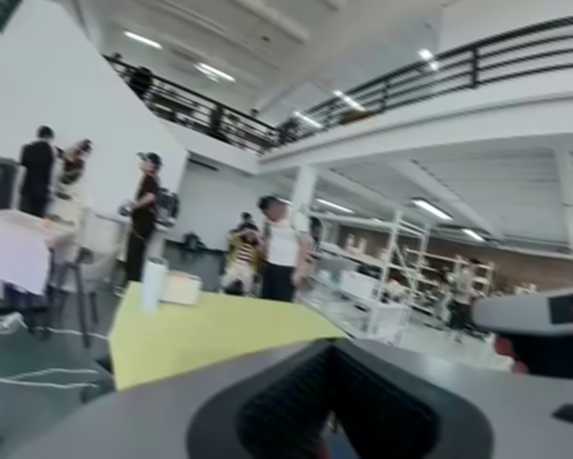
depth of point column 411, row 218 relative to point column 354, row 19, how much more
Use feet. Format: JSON {"answer_ft": 7.4}
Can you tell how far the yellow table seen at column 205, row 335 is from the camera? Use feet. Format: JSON {"answer_ft": 3.4}
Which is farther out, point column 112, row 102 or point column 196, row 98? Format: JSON {"answer": "point column 196, row 98"}
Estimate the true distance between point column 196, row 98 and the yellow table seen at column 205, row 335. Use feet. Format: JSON {"answer_ft": 25.6}
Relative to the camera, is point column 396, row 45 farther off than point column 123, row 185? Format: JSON {"answer": true}
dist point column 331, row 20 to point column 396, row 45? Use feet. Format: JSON {"answer_ft": 5.5}
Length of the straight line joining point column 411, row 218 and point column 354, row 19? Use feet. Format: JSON {"answer_ft": 16.6}
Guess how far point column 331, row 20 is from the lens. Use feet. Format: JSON {"answer_ft": 15.9}
